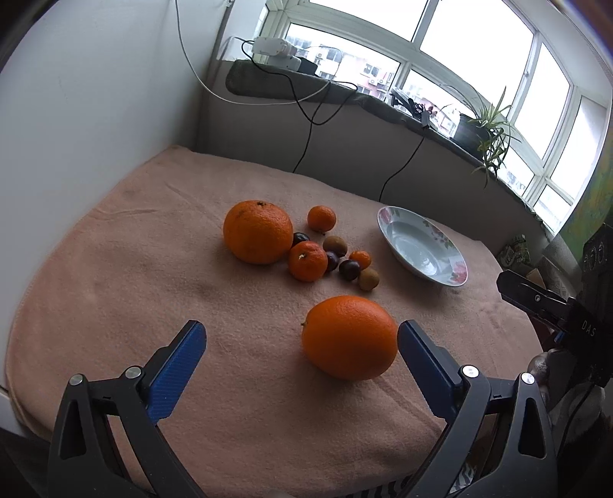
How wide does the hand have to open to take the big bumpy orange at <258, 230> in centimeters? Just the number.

7.0

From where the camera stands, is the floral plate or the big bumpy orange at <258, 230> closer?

big bumpy orange

